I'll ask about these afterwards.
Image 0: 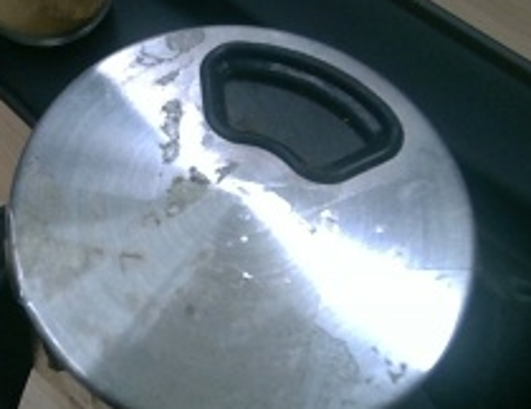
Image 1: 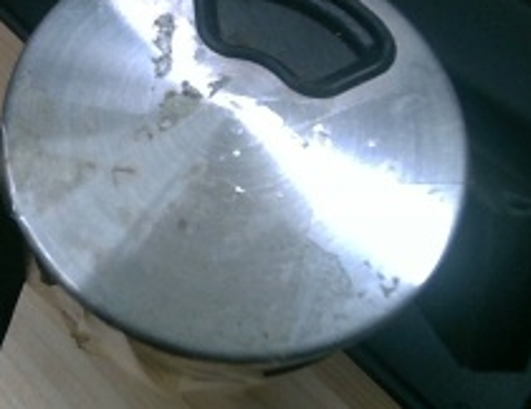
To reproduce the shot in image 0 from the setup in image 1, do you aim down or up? Up.
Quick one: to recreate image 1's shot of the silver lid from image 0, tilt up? No.
